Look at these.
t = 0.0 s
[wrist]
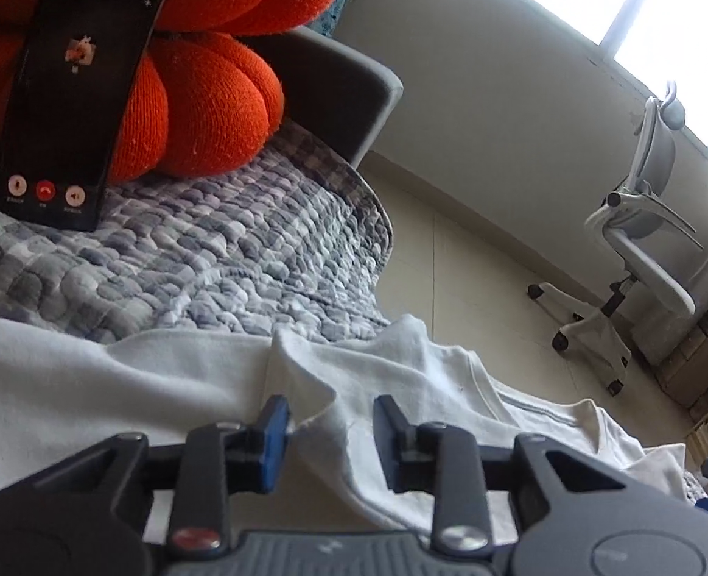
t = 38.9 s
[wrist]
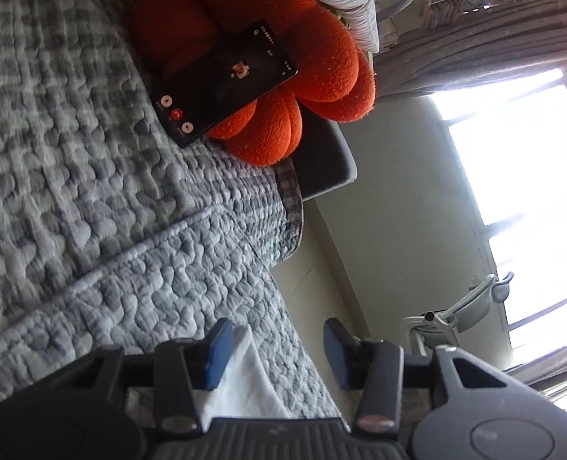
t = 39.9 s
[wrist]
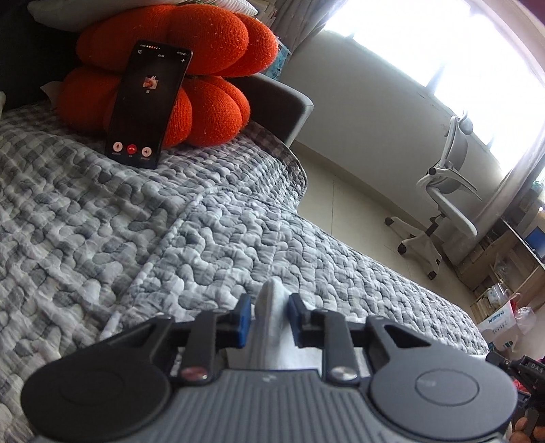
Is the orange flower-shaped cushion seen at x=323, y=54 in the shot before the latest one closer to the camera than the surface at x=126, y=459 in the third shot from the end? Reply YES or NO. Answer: NO.
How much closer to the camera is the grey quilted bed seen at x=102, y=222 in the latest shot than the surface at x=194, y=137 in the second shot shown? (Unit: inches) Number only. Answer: 6.7
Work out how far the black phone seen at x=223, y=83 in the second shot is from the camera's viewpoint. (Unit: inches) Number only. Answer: 13.5
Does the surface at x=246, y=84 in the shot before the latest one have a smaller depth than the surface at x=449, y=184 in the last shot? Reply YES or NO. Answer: YES.
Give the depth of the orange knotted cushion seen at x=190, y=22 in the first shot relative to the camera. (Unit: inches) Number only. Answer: 10.8
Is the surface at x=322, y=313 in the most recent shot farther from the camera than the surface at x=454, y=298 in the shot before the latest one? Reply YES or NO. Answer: NO.
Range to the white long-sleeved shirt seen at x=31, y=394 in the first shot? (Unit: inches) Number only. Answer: 5.7
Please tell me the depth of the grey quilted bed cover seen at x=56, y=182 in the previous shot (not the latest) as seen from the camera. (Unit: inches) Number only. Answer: 7.8
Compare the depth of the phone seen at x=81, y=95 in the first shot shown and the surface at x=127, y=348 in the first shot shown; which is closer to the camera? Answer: surface at x=127, y=348 in the first shot shown
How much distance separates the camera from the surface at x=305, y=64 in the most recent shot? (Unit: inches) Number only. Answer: 64.5
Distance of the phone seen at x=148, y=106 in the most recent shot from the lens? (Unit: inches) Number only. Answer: 9.9
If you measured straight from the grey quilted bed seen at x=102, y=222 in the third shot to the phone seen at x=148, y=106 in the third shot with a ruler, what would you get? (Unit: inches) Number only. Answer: 6.1
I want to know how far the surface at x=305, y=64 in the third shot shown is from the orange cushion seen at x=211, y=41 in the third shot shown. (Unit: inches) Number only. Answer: 71.7
